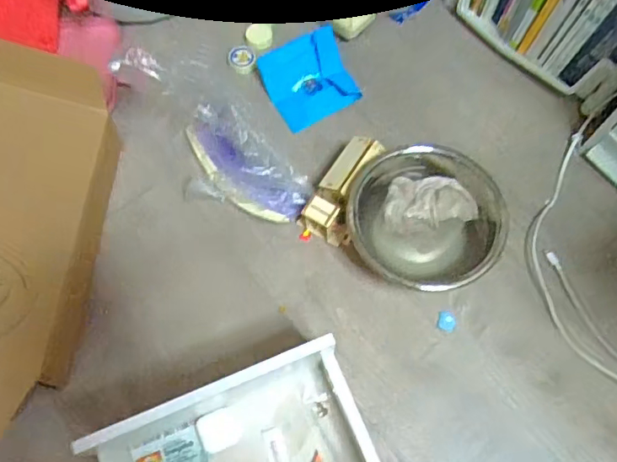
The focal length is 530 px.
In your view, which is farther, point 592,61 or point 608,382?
point 592,61

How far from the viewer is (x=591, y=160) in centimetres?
77.4

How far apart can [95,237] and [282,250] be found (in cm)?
25.2

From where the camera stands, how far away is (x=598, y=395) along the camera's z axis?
65.8cm

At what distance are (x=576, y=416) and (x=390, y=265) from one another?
0.955ft

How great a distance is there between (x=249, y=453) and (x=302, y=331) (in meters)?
0.16

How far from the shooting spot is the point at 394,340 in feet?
2.24

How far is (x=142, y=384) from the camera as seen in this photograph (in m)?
0.66

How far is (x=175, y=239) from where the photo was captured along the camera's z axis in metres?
0.74

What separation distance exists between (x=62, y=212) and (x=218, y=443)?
34.2 centimetres

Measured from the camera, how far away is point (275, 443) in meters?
0.62

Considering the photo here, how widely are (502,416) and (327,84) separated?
535 mm

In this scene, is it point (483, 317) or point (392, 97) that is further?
point (392, 97)

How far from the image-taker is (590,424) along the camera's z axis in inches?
25.40

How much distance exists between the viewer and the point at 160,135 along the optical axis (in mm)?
801

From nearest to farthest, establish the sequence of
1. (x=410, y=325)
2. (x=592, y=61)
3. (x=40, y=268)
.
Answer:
(x=40, y=268) → (x=410, y=325) → (x=592, y=61)

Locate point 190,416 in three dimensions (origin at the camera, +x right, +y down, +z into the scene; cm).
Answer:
(-14.0, 22.1, 62.9)

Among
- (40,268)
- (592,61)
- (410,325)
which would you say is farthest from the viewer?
(592,61)

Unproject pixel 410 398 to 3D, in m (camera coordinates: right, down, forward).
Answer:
(0.127, 0.209, 0.660)

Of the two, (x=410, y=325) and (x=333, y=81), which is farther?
(x=333, y=81)

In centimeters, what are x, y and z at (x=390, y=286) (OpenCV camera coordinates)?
(11.0, 7.4, 70.8)

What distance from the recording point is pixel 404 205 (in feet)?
2.30

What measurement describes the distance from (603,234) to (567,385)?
0.21 meters
